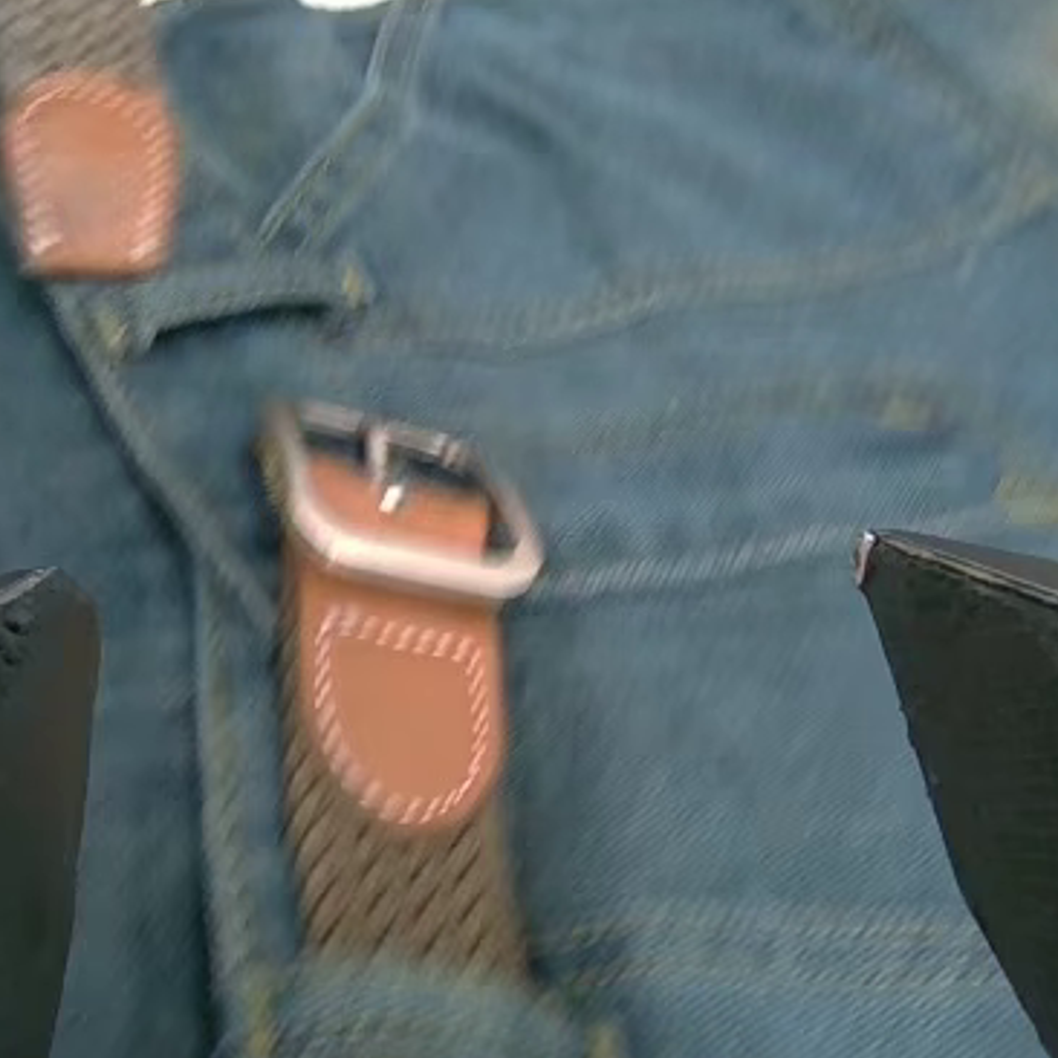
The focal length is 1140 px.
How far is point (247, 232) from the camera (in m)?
0.236
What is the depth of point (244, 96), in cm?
27.5
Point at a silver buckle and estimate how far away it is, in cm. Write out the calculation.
Pixel: (492, 576)
Opposite edges: (272, 473), (539, 539)
Apparent span = √((539 − 272)² + (539 − 473)²) = 275 px
Physical span ≈ 4.3 cm
Depth = focal length × physical span / apparent span = 1140 × 4.3 / 275 = 17.8 cm
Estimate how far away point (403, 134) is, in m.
0.277
